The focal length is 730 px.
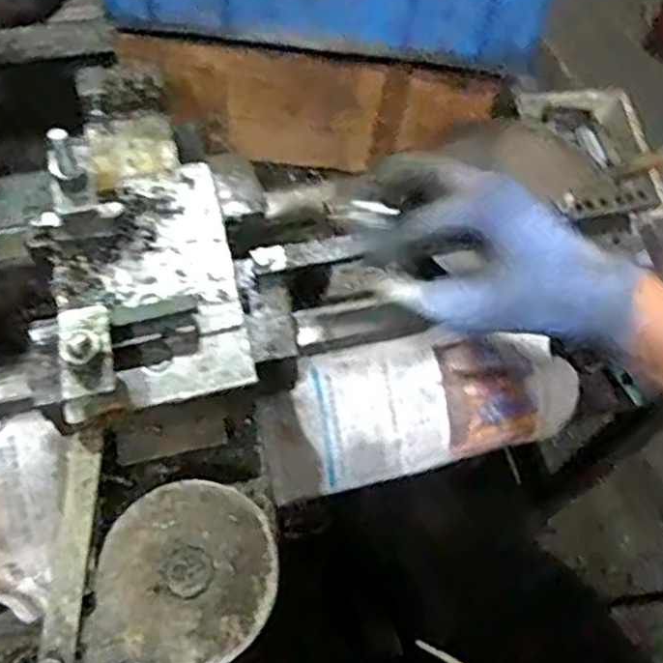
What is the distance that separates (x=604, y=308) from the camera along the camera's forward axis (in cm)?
34.8

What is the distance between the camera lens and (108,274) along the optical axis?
1.547 ft

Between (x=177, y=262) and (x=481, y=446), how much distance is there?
12.59 inches

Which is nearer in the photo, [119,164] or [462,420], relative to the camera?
[119,164]

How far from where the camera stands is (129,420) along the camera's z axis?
461 mm

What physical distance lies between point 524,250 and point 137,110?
0.39 metres

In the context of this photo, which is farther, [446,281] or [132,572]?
[132,572]

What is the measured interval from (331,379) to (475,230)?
0.30 metres

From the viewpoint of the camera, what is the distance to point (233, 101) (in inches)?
27.13

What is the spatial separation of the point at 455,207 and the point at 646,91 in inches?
78.16

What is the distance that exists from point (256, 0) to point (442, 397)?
0.37 metres

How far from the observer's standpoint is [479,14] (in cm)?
57.3

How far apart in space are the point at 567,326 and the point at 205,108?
477 mm

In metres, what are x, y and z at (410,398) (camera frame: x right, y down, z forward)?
(0.067, 0.055, 0.627)

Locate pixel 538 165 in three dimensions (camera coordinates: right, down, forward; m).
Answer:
(0.181, -0.145, 0.626)

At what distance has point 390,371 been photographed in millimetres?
622

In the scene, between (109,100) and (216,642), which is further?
(109,100)

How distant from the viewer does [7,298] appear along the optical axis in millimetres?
679

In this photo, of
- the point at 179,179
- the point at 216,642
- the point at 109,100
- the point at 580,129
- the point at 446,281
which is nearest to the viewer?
the point at 446,281

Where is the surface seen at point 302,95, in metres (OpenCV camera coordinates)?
(-0.028, -0.226, 0.674)

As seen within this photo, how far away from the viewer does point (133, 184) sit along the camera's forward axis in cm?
50.8

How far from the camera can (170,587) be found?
418 millimetres

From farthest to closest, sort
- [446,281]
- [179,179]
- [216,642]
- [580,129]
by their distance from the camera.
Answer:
[580,129] → [179,179] → [216,642] → [446,281]
